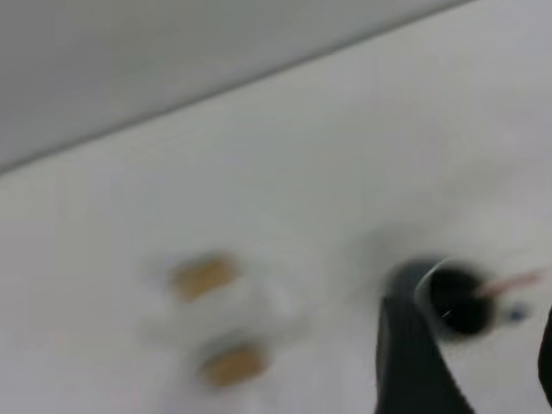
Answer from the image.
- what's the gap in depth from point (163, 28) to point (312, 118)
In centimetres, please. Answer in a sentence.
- The difference in camera distance, point (312, 118) minus point (163, 28), is 8.1 cm.
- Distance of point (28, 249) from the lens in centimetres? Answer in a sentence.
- From the lens, point (28, 249) is about 53.7 cm away.
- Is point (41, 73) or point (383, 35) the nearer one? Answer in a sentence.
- Point (41, 73) and point (383, 35) differ in depth, and the closer of them is point (41, 73).
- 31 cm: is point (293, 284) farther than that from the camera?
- yep
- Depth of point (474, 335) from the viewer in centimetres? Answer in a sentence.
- From the viewpoint of this photo, point (474, 335) is 51.6 cm away.
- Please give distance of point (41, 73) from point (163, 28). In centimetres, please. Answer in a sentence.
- As the crow flies, point (41, 73) to point (163, 28) is 12.1 cm.
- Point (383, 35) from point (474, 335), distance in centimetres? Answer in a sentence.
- The Euclidean distance from point (383, 35) to point (474, 335) measures 34.5 cm.
